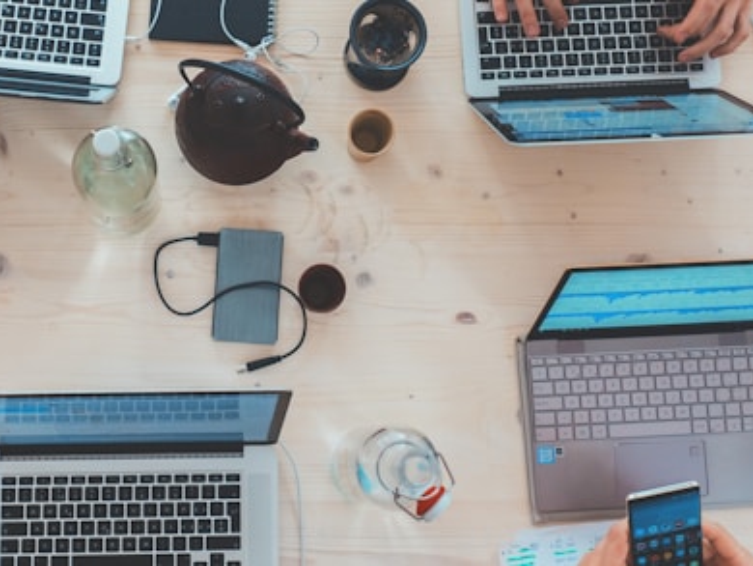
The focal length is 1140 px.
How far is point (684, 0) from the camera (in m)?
1.258
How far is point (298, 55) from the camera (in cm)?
131.2
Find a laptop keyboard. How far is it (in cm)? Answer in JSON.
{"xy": [655, 393], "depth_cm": 124.6}
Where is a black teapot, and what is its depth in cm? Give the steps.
Pixel: (238, 122)
Endpoints: (184, 89), (296, 155)
Size in the image = √((296 − 184)² + (155 − 89)²) = 130 px
True size ≈ 12.9 cm
Depth = focal length × true size / size in the image = 1140 × 12.9 / 130 = 113.1 cm
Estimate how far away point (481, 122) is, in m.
1.305
